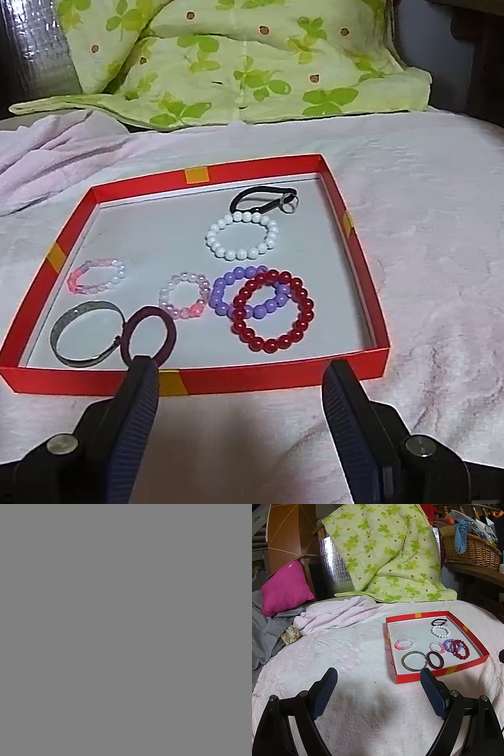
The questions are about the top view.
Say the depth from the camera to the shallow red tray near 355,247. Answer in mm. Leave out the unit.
319
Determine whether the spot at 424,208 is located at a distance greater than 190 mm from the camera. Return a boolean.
true
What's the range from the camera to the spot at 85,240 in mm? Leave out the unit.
404
